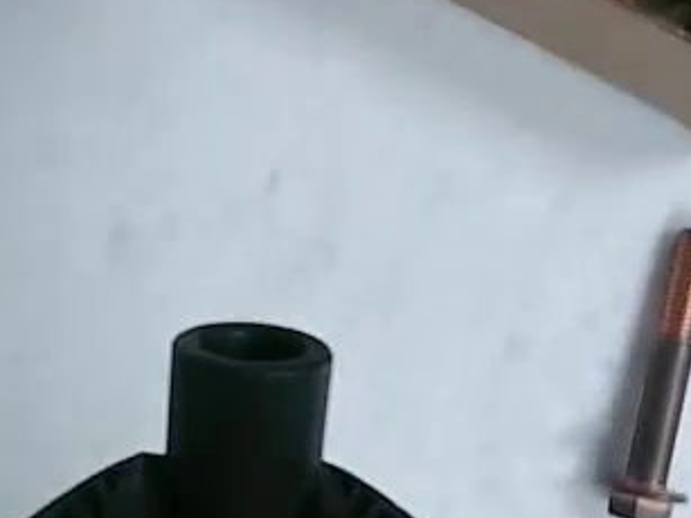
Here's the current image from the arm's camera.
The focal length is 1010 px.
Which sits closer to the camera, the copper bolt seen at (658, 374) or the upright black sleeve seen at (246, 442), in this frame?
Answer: the upright black sleeve
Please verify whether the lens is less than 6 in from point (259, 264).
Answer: no
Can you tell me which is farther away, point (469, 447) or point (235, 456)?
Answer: point (469, 447)
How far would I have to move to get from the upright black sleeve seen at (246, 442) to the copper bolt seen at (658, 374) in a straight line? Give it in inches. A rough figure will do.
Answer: 6 in
